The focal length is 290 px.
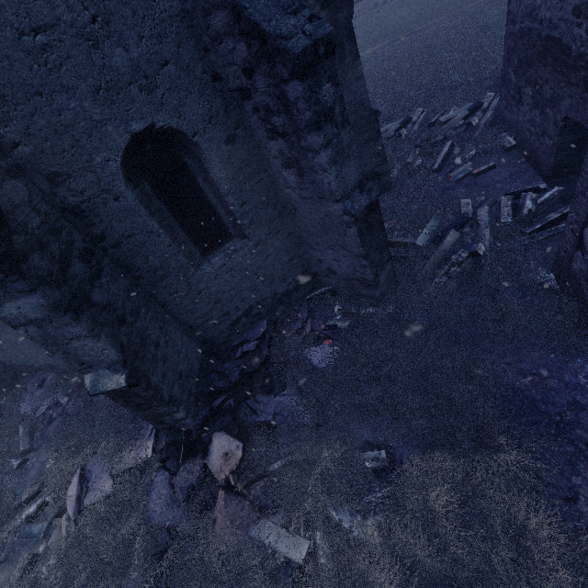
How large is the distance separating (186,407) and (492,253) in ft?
18.4

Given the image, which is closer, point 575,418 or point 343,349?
point 575,418

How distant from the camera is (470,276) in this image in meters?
5.12

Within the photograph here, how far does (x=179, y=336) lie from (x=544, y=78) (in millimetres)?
8093

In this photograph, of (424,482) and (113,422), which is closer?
(424,482)

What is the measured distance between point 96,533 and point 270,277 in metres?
4.56

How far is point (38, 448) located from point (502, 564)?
8319mm

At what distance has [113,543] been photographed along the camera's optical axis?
4.06 meters

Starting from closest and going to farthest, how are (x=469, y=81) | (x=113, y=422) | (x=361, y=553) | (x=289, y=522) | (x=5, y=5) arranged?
(x=5, y=5)
(x=361, y=553)
(x=289, y=522)
(x=113, y=422)
(x=469, y=81)

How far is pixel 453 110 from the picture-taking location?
29.8 feet

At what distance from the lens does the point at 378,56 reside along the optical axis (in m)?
17.7

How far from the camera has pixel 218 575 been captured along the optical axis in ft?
11.1

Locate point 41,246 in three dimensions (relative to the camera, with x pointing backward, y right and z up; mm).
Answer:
(-3031, -2600, 488)

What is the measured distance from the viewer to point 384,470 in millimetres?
3682

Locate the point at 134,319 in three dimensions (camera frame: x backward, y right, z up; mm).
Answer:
(-3934, -2133, -338)

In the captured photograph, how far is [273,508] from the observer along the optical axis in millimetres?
3719

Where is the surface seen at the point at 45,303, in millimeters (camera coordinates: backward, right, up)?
(-2898, -2450, -95)

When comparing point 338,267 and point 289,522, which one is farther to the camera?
point 338,267

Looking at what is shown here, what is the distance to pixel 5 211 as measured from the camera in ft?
9.16

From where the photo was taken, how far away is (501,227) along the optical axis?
5.26m

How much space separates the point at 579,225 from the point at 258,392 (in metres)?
4.91

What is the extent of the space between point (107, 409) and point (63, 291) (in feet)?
13.0

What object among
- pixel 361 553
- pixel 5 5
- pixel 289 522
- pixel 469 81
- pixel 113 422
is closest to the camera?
pixel 5 5
